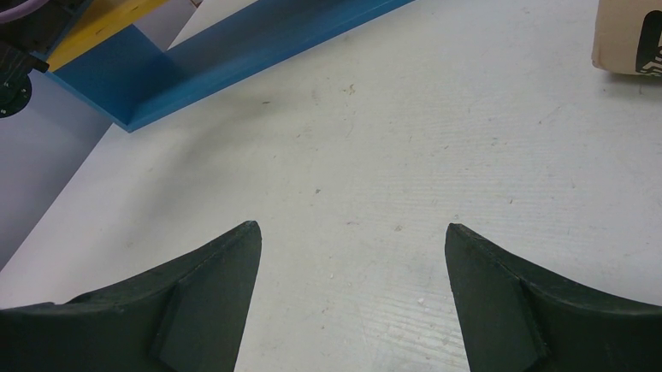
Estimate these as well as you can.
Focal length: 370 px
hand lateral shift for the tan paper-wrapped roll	right 17 cm
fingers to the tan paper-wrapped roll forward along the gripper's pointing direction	12 cm
